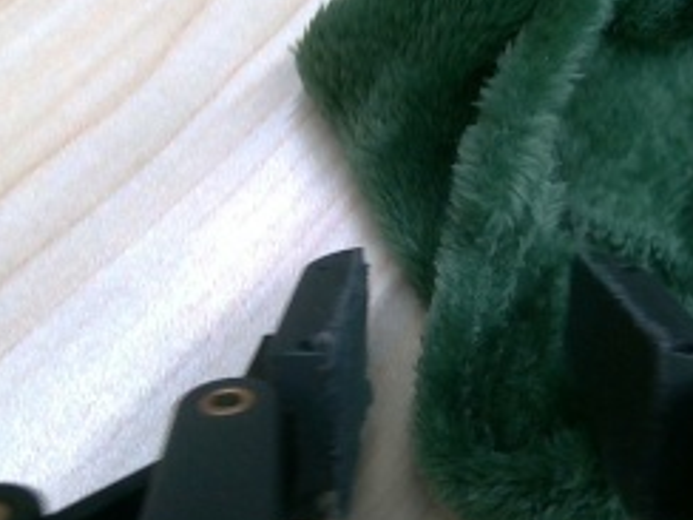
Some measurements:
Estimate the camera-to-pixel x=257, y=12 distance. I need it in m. 0.147
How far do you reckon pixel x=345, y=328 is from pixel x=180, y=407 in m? 0.023
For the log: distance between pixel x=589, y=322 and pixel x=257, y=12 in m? 0.106
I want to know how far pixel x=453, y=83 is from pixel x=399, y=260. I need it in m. 0.037
